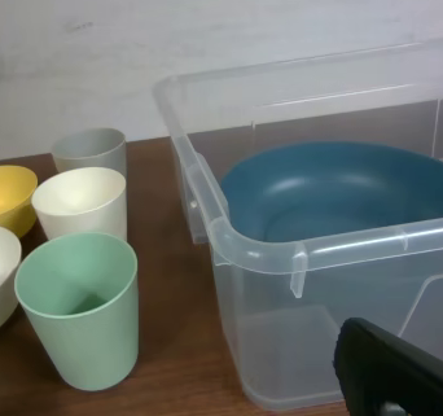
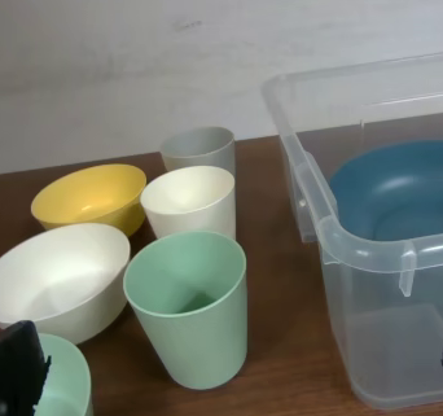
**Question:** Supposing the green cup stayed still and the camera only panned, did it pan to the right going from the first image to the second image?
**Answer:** No.

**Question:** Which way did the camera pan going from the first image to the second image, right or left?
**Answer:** Left.

